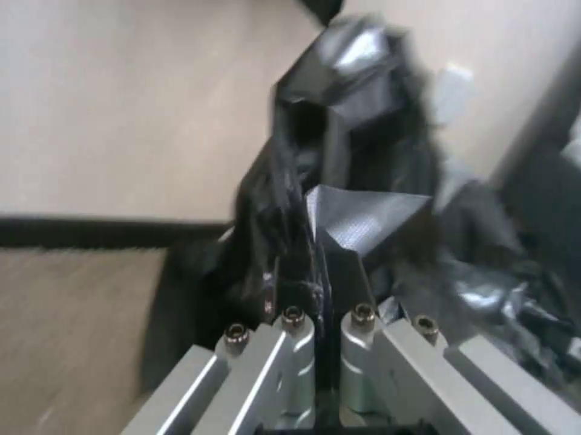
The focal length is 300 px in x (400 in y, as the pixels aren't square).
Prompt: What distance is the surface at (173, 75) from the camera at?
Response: Close to 43.8cm.

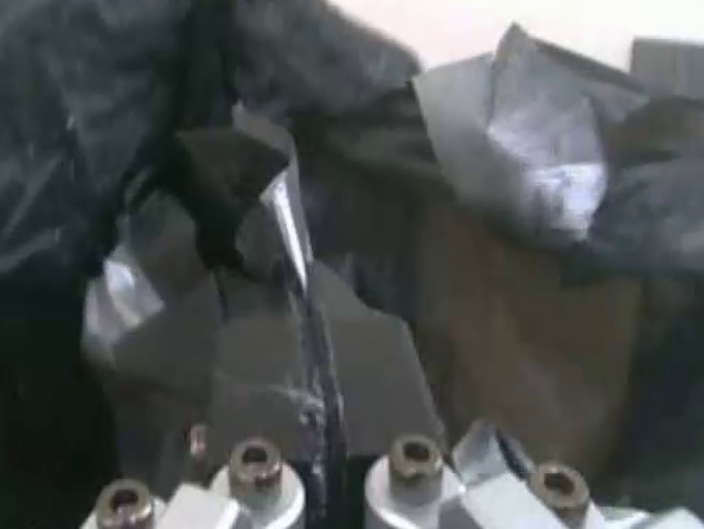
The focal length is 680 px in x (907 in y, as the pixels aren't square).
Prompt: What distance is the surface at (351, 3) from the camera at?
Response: Close to 48.7cm.

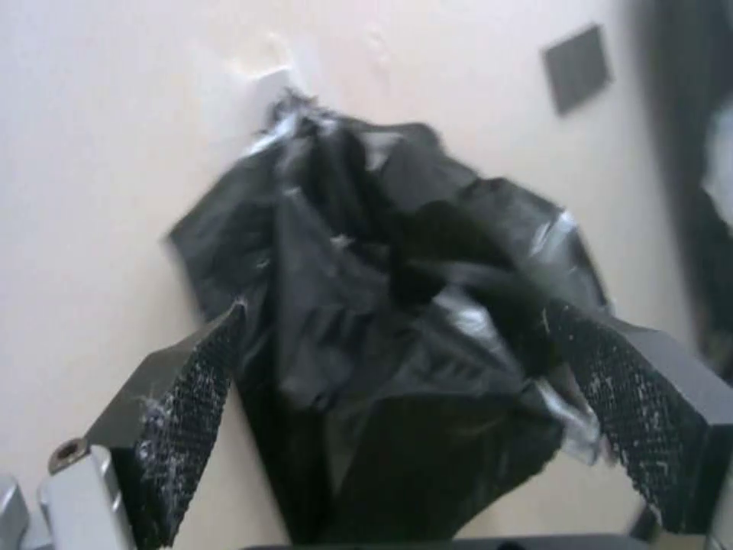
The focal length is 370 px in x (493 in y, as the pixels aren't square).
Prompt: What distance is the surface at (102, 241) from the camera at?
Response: Close to 26.8cm.

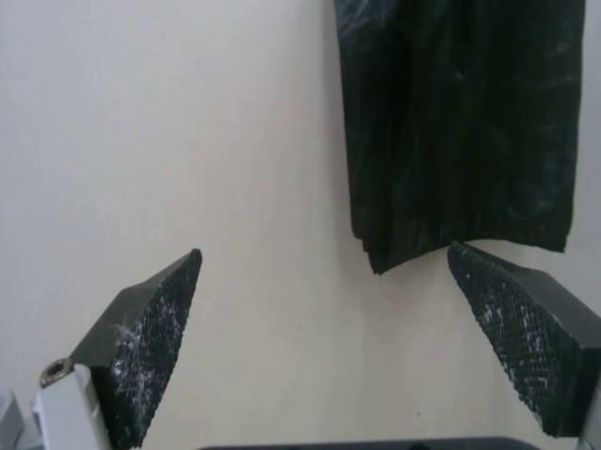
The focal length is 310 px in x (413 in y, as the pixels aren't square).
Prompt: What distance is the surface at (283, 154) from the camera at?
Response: Close to 39.4cm.

